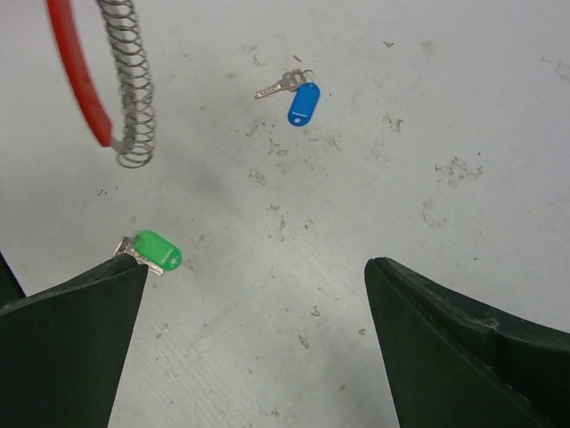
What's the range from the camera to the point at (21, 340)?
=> Approximately 7.0 centimetres.
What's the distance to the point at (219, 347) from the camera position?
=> Approximately 29.9 centimetres.
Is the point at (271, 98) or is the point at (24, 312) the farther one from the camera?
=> The point at (271, 98).
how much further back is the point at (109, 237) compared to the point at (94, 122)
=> Approximately 15.0 centimetres.
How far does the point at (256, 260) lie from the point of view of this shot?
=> Approximately 32.3 centimetres.
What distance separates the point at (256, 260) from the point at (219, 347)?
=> Approximately 7.4 centimetres.
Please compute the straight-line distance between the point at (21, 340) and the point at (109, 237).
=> Approximately 29.6 centimetres.
